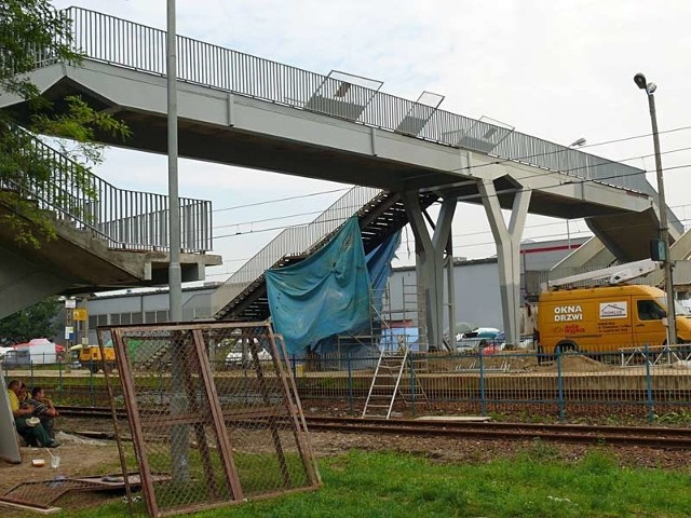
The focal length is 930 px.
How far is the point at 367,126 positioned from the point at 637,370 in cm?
1166

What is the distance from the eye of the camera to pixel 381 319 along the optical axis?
32.2 m

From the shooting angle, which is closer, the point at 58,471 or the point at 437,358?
the point at 58,471

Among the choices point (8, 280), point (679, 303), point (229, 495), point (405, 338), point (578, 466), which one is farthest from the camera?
point (679, 303)

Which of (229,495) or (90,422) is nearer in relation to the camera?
(229,495)

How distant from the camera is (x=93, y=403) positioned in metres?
30.6

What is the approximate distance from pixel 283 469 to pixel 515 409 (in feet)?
38.2

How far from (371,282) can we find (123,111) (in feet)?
46.6

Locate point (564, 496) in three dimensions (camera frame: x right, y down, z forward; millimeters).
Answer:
(2507, 2730, 10641)

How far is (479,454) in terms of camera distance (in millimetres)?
15242

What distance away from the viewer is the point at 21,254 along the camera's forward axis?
18359 mm

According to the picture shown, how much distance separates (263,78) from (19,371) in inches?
957

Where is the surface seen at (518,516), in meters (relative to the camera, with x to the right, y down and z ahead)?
(1.81, 2.70, 9.71)

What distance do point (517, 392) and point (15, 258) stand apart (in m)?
12.1

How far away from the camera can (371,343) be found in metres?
32.3

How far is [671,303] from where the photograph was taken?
87.9 feet

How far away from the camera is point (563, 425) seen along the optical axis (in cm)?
1844

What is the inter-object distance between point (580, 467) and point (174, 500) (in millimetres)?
5598

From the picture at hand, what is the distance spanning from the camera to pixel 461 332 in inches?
2645

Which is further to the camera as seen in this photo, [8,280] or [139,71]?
[139,71]

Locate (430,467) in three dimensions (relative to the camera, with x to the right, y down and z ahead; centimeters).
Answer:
(124, 305, 1355)

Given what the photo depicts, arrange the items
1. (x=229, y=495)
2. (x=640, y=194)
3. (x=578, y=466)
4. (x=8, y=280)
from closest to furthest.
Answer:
(x=229, y=495) → (x=578, y=466) → (x=8, y=280) → (x=640, y=194)

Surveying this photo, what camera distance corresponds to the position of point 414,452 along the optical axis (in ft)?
51.5
